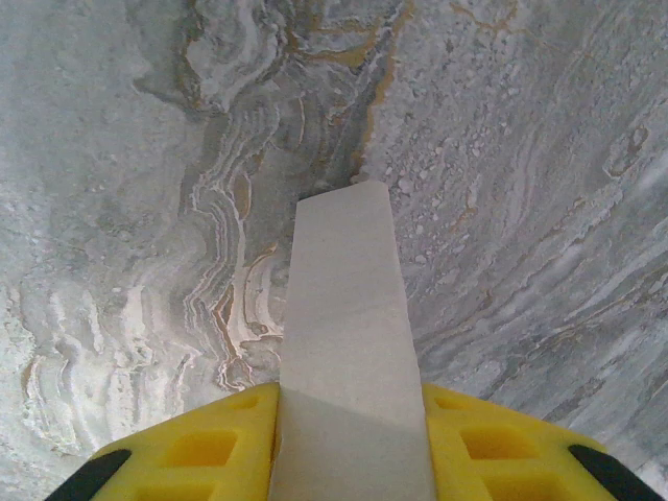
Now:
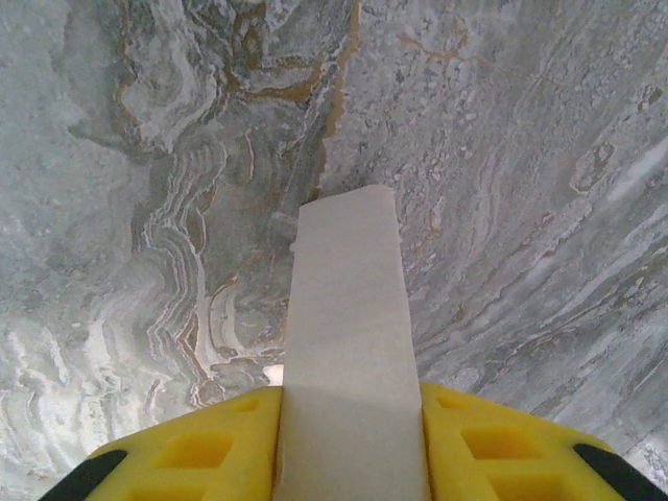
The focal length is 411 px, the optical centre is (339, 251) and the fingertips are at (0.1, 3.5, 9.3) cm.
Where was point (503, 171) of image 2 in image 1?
[539, 151]
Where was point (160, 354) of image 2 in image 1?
[193, 326]
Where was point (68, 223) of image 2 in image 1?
[121, 181]
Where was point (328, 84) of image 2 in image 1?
[381, 49]
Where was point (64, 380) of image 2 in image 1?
[98, 349]
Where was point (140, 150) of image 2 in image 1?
[198, 108]
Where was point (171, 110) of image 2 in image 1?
[232, 68]
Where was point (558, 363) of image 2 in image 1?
[579, 362]
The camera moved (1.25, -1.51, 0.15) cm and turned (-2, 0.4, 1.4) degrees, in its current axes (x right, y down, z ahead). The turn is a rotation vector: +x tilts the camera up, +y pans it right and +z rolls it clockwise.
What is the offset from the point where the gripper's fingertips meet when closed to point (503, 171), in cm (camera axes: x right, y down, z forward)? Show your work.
Match in image 1: (539, 151)
Lens distortion: small
Corrected for the turn = (539, 151) rotated by (2, -0.4, -1.4) degrees = (535, 131)
Shift in y = 131 − 171 = -40 px
Pixels from centre = 131 − 251 = -120 px
Depth = (focal length × move down − pixels from centre × move ahead) ÷ shift = (411 × (-1.51) − (-120) × 0.15) ÷ (-40) = (-620.61 − (-18)) ÷ (-40) = -602.61 ÷ (-40) = 15.1 cm
Right of the camera = (x − centre x) × depth ÷ focal length = (503 − 339) × 15.1 ÷ 411 = 6.0 cm
Down from the camera = (y − centre y) × depth ÷ focal length = (171 − 251) × 15.1 ÷ 411 = -2.9 cm
Offset = (right, down, depth) − fingertips = (6.0, -2.9, 15.1) − (0.1, 3.5, 9.3) = (5.9, -6.4, 5.8) cm
Is that point where the fingertips would close? no
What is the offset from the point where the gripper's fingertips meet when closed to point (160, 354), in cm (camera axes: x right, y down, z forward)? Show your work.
Match in image 1: (193, 326)
Lens distortion: small
Corrected for the turn = (193, 326) rotated by (2, -0.4, -1.4) degrees = (192, 315)
Shift in y = 315 − 354 = -39 px
Pixels from centre = 315 − 251 = 64 px
Depth = (focal length × move down − pixels from centre × move ahead) ÷ shift = (411 × (-1.51) − 64 × 0.15) ÷ (-39) = (-620.61 − 9.6) ÷ (-39) = -630.21 ÷ (-39) = 16.2 cm
Right of the camera = (x − centre x) × depth ÷ focal length = (160 − 339) × 16.2 ÷ 411 = -7.1 cm
Down from the camera = (y − centre y) × depth ÷ focal length = (354 − 251) × 16.2 ÷ 411 = 4.1 cm
Offset = (right, down, depth) − fingertips = (-7.1, 4.1, 16.2) − (0.1, 3.5, 9.3) = (-7.2, 0.6, 6.9) cm
Is that point where the fingertips would close? no
